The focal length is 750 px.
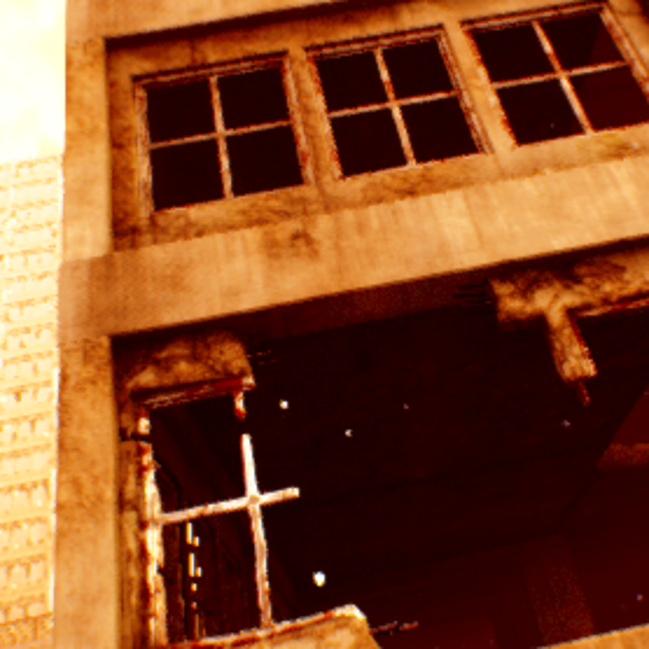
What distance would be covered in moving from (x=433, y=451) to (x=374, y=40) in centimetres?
467

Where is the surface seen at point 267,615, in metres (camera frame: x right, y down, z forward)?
(-0.30, 1.60, 4.22)

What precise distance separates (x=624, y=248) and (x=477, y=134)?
4.92ft

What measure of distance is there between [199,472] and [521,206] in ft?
13.0

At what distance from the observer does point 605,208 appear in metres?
5.13

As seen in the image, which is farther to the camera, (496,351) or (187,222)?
(496,351)

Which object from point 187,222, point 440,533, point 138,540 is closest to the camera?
point 138,540

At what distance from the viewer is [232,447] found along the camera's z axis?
24.9 ft

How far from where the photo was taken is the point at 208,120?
25.5 feet

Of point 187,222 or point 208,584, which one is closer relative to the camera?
point 187,222

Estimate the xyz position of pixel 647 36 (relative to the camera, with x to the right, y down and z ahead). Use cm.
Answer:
(276, -246, 613)

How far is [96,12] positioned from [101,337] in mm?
3379

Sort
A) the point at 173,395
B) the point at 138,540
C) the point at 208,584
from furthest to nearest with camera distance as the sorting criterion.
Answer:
the point at 208,584 > the point at 173,395 > the point at 138,540

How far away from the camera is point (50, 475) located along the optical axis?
205 ft

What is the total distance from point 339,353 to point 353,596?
8600mm

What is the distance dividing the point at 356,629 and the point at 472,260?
7.94 ft

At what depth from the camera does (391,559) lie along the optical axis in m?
13.0

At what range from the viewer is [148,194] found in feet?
19.1

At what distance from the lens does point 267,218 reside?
549cm

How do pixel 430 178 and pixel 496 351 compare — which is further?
pixel 496 351

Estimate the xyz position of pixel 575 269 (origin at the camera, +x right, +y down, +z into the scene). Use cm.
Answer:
(174, -39, 507)

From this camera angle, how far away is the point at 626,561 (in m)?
17.7

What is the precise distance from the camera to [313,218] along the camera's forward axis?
5301 mm
